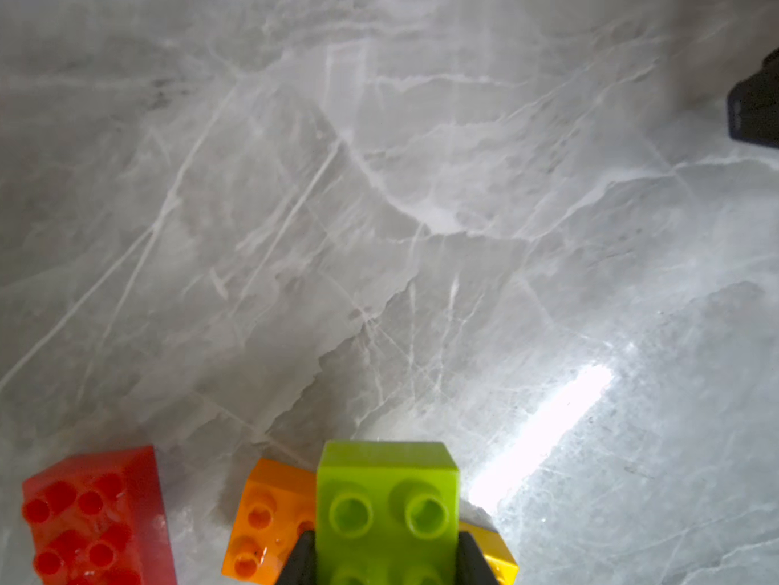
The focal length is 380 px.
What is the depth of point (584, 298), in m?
0.147
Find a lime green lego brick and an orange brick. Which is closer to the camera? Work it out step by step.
Lime green lego brick: pixel (388, 486), depth ≈ 8.4 cm
Orange brick: pixel (274, 519), depth ≈ 12.4 cm
Depths: 8.4 < 12.4
Closer to the camera: lime green lego brick
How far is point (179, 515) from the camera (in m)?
0.145
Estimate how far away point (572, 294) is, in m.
0.146
